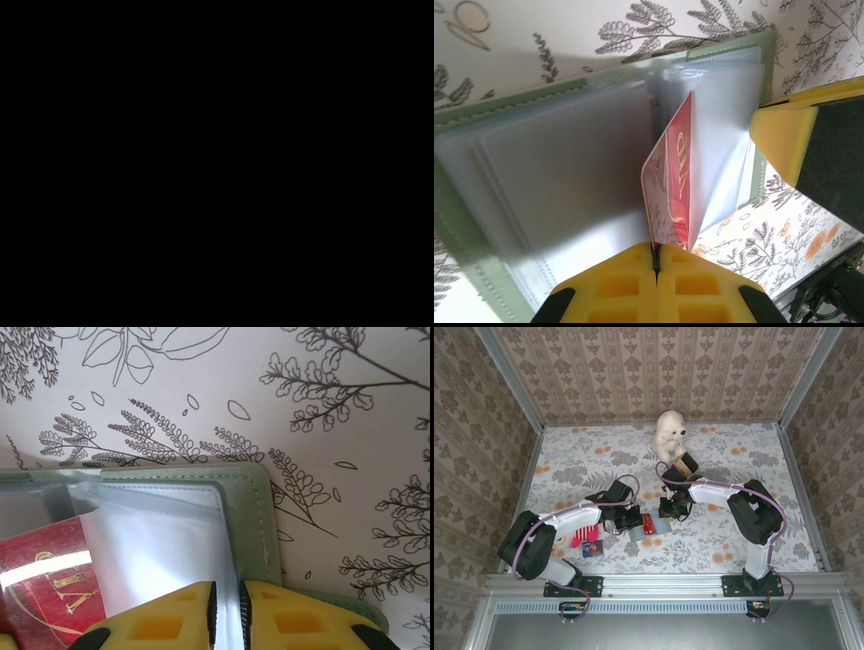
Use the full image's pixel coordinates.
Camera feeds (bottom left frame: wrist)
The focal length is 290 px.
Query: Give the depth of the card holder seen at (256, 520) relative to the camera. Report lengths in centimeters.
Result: Looks like 8.2 cm.
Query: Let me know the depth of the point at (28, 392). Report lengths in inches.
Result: Maybe 4.2 in.
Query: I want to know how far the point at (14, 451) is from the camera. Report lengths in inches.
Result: 4.9 in, roughly.
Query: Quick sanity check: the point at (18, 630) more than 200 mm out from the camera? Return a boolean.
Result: false
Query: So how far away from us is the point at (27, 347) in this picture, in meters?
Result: Somewhere near 0.097 m.
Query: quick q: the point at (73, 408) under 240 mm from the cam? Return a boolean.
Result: true
